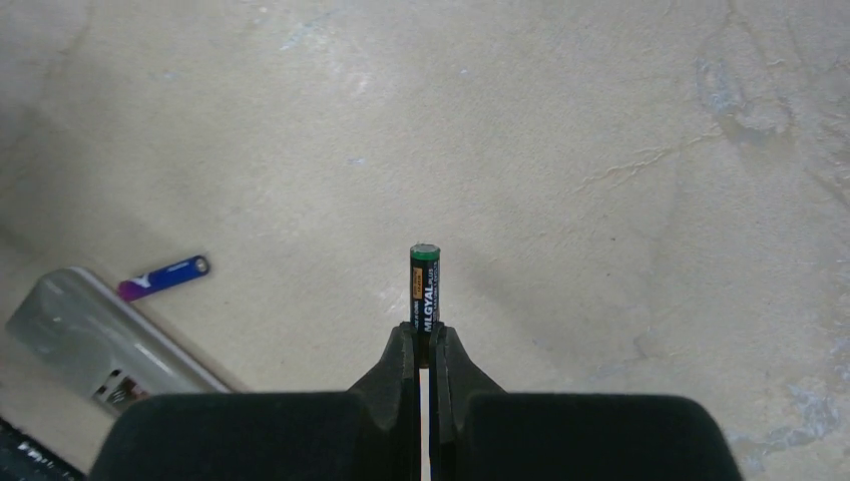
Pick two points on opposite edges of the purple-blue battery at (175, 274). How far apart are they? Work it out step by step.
Actual size ~ 4.7 cm
Edge pixels: (118, 294), (208, 263)
Size in the image = sqrt((208 - 118)**2 + (294 - 263)**2) = 95 px
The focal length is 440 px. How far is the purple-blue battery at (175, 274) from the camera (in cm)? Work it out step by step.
Depth = focal length * actual size / size in the image = 440 * 4.7 / 95 = 21.8 cm
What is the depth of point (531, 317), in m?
0.20
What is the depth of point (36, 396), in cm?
23.3
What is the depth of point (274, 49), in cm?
18.4
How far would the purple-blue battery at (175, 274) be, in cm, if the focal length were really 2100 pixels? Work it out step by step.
Depth = focal length * actual size / size in the image = 2100 * 4.7 / 95 = 103.9 cm
